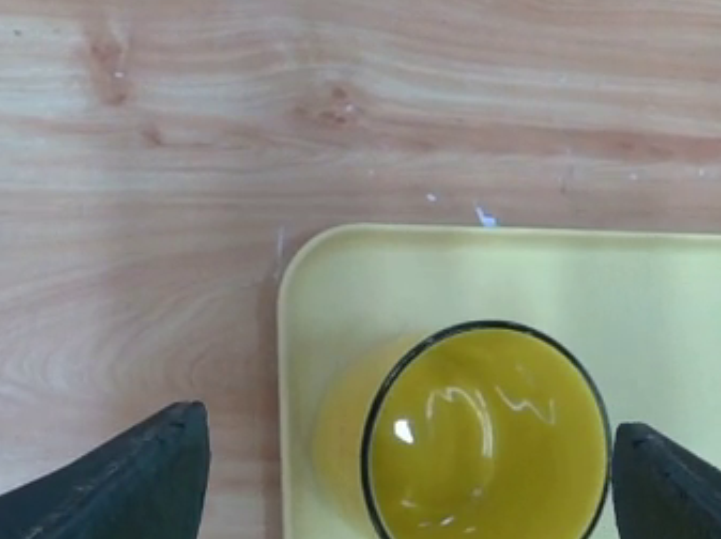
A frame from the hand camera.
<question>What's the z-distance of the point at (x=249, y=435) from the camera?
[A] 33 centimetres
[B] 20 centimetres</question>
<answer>[A] 33 centimetres</answer>
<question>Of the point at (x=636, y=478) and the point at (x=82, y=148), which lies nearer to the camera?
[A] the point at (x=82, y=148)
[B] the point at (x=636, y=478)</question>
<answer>[B] the point at (x=636, y=478)</answer>
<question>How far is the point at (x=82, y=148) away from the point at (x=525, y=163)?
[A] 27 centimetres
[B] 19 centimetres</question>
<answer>[B] 19 centimetres</answer>
